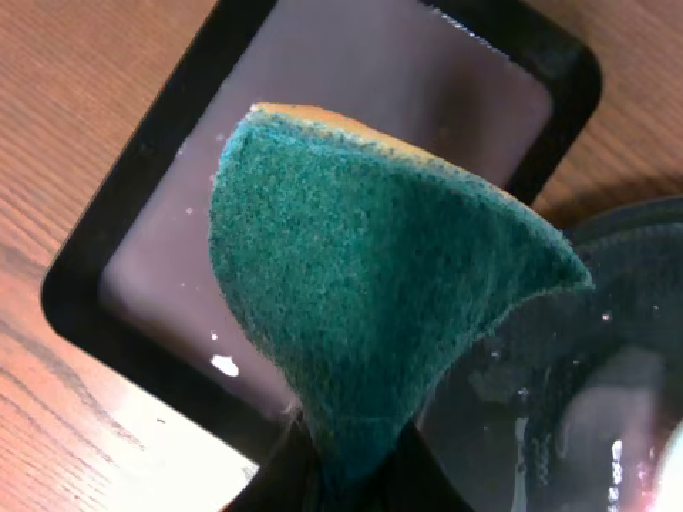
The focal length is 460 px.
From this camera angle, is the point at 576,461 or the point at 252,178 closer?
the point at 252,178

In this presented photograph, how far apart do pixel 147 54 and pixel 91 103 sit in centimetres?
4.4

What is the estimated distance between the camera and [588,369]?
272 millimetres

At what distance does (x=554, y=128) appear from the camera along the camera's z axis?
0.26m

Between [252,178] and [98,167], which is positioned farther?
[98,167]

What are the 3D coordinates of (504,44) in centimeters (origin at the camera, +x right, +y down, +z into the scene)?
(9.3, -12.1, 26.2)

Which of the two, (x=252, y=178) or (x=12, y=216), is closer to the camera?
(x=252, y=178)

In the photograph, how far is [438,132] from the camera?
0.27m

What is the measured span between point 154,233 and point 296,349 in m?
0.23

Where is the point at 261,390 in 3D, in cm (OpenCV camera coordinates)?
(-4.8, 8.1, 27.8)

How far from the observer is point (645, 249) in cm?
26.7

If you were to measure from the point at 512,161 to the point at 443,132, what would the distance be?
0.145 feet

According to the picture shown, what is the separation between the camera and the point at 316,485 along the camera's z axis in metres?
0.07

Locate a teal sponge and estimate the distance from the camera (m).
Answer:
(362, 270), 0.066 m

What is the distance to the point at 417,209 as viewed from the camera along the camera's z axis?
0.07m

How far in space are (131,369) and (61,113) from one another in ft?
0.52

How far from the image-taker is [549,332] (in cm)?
27.1

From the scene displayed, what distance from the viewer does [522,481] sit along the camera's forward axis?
0.28m
